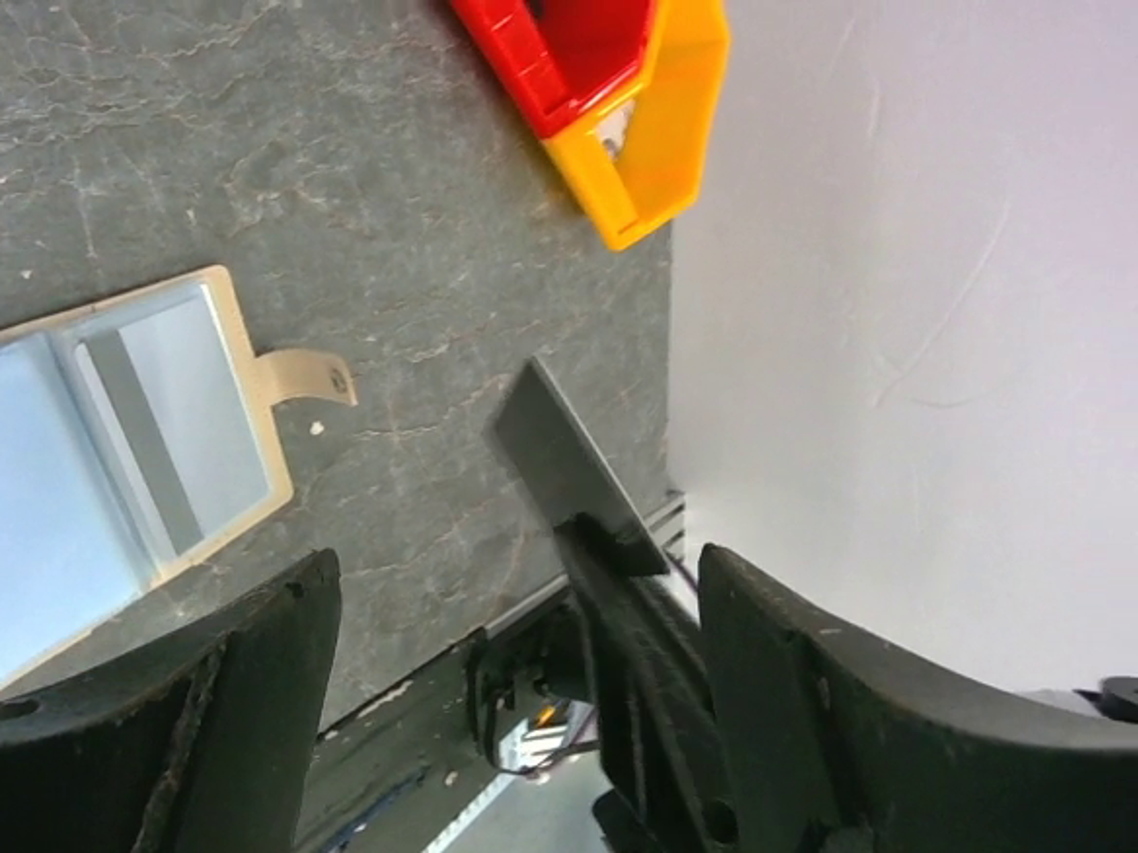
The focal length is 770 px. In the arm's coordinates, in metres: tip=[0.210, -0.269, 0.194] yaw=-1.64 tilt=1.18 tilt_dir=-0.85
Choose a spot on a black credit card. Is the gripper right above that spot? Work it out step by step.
Black credit card: at (564, 458)
Spot straight below the gripper: (36, 491)
Error right in the image ≈ 0.047 m
Error up in the image ≈ 0.015 m
Image right, in the arm's axes = (cos(yaw), sin(yaw)) = (cos(-1.64), sin(-1.64)) = (-0.069, -0.998)
Image up, in the arm's axes = (-sin(yaw), cos(yaw)) = (0.998, -0.069)
Move = error right · image right + error up · image up = 0.047 · (-0.069, -0.998) + 0.015 · (0.998, -0.069) = (0.012, -0.048) m
Goal = tip + move = (0.210, -0.269) + (0.012, -0.048) = (0.222, -0.317) m
Length of the move = √(0.012² + (-0.048)²) = 0.049 m
Lined up (within 0.02 m)? 0.049 ≥ 0.02, so no
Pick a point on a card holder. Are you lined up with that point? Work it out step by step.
Card holder: at (76, 478)
Spot straight below the gripper: (36, 491)
Error right in the image ≈ 0.013 m
Error up in the image ≈ 0.003 m
Image right, in the arm's axes = (cos(yaw), sin(yaw)) = (cos(-1.64), sin(-1.64)) = (-0.069, -0.998)
Image up, in the arm's axes = (-sin(yaw), cos(yaw)) = (0.998, -0.069)
Move = error right · image right + error up · image up = 0.013 · (-0.069, -0.998) + 0.003 · (0.998, -0.069) = (0.002, -0.013) m
Goal = tip + move = (0.210, -0.269) + (0.002, -0.013) = (0.212, -0.282) m
Length of the move = √(0.002² + (-0.013)²) = 0.013 m
Lined up (within 0.02 m)? 0.013 < 0.02, so yes
